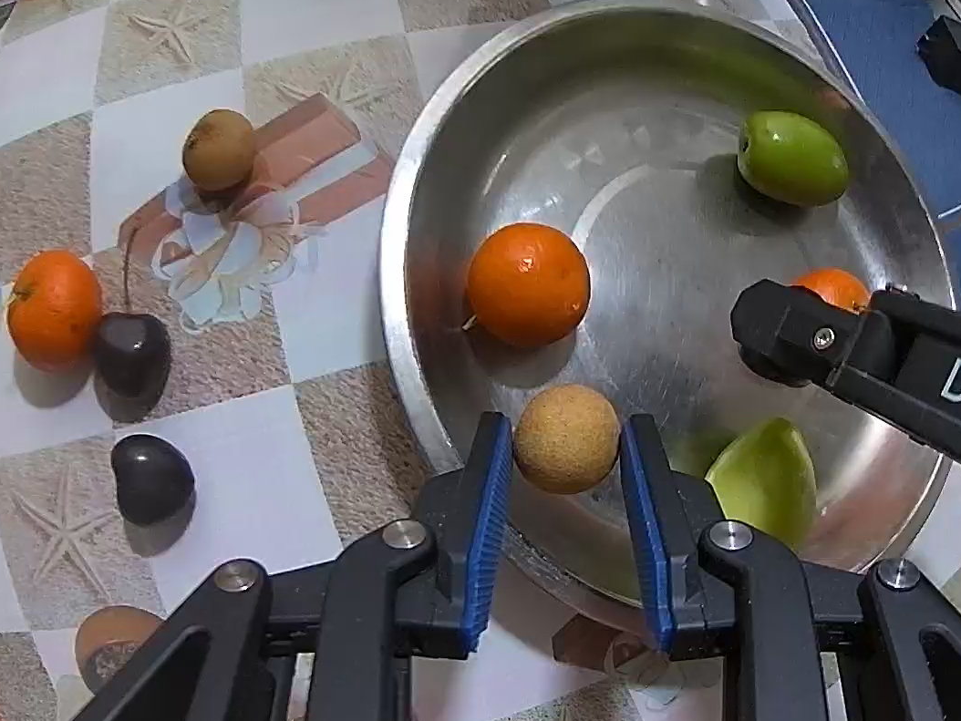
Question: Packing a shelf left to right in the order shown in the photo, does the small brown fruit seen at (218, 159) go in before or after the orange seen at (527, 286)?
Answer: Before.

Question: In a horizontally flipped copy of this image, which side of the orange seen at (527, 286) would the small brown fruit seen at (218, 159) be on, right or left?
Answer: Right.

